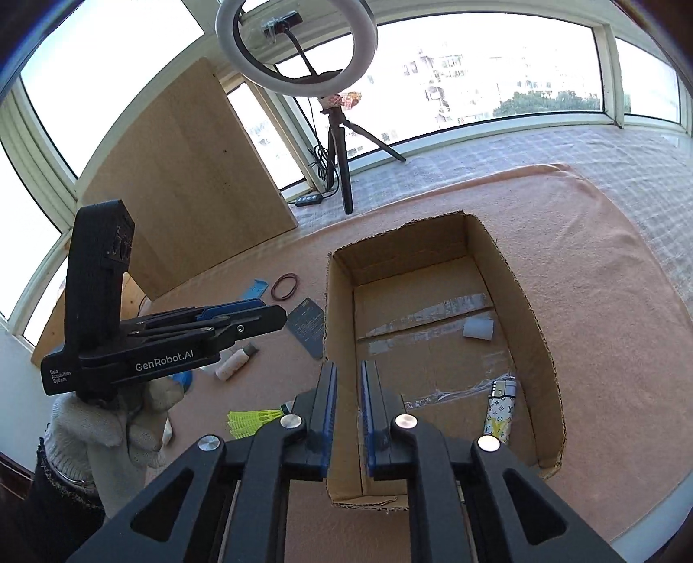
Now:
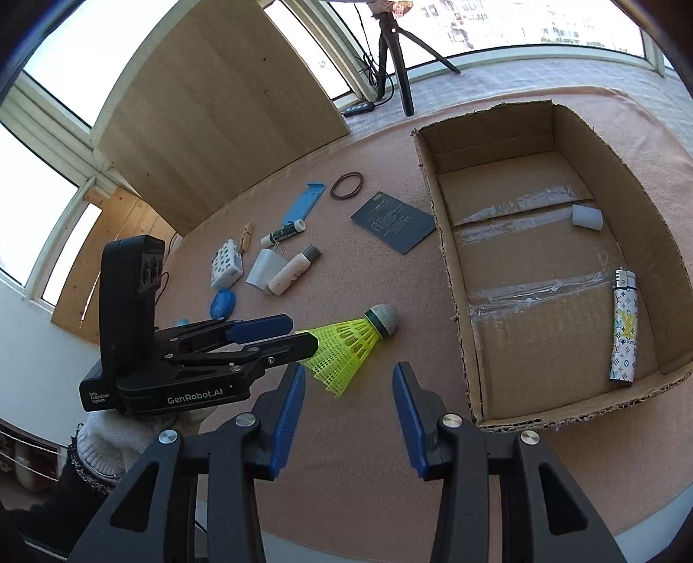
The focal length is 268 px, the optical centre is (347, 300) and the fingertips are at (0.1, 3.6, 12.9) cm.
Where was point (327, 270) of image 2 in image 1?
[260, 366]
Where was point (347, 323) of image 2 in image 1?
[267, 411]
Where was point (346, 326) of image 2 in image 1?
[265, 413]
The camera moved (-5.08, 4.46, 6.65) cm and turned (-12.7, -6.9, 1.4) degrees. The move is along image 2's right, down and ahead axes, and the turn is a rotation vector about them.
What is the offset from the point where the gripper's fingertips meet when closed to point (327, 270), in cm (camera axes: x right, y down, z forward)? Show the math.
Same point in image 1: (260, 366)
Lens distortion: too large to triangulate
Depth ≈ 29.3 cm
Right of the camera = (x − centre x) × depth ÷ focal length = (327 − 347) × 29.3 ÷ 268 = -2.2 cm
Down from the camera = (y − centre y) × depth ÷ focal length = (270 − 300) × 29.3 ÷ 268 = -3.3 cm
Offset = (right, down, depth) − fingertips = (-2.2, -3.3, 29.3) − (0.1, 3.6, 12.9) = (-2.3, -6.9, 16.4) cm
Would the fingertips close on that exact spot? no
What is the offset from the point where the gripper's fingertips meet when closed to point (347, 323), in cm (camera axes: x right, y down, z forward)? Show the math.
Same point in image 1: (267, 411)
Lens distortion: too large to triangulate
Depth ≈ 21.7 cm
Right of the camera = (x − centre x) × depth ÷ focal length = (347 − 347) × 21.7 ÷ 268 = 0.0 cm
Down from the camera = (y − centre y) × depth ÷ focal length = (323 − 300) × 21.7 ÷ 268 = 1.9 cm
Offset = (right, down, depth) − fingertips = (0.0, 1.9, 21.7) − (0.1, 3.6, 12.9) = (-0.1, -1.7, 8.8) cm
Would the fingertips close on that exact spot? no
